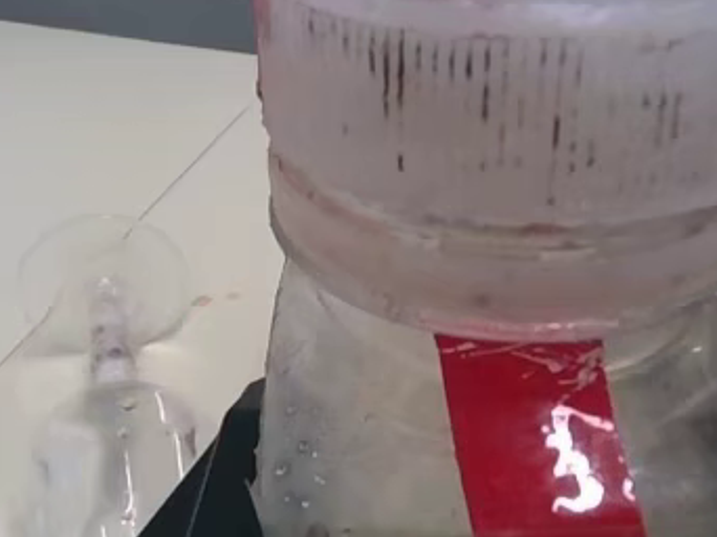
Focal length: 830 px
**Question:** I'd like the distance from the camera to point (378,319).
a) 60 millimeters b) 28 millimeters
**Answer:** a) 60 millimeters

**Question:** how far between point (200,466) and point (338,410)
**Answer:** 18 millimeters

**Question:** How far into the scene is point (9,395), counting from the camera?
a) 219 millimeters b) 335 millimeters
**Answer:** b) 335 millimeters

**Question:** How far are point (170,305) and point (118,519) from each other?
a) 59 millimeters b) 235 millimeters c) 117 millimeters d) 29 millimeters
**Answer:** c) 117 millimeters

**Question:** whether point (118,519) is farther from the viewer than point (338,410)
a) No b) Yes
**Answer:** b) Yes

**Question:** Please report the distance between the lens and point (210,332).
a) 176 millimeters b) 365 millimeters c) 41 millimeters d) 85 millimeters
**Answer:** b) 365 millimeters

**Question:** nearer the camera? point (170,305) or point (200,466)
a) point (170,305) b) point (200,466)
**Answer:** b) point (200,466)

